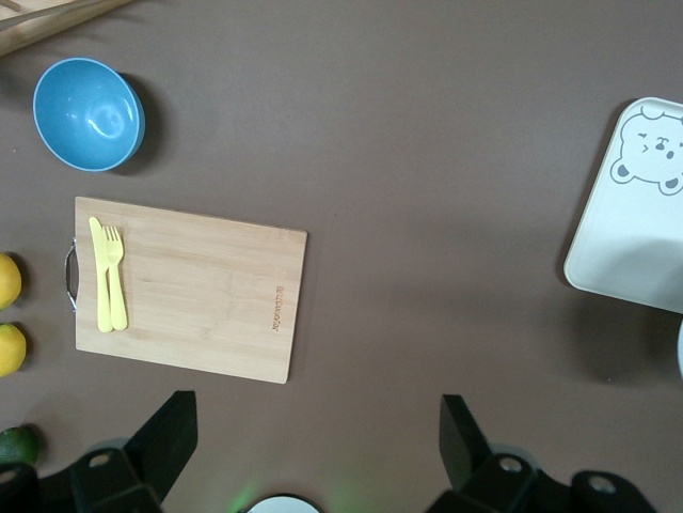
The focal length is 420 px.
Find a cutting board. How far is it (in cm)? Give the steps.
Location: (211, 283)
Opposite edges: (79, 273), (295, 308)
Apparent size = sqrt((295 - 79)**2 + (308 - 273)**2) = 219 px
Real size ~ 32.4 cm
Distance = focal length * real size / apparent size = 420 * 32.4 / 219 = 62.1 cm
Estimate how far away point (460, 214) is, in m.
0.583
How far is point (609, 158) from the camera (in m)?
0.558
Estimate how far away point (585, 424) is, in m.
0.646
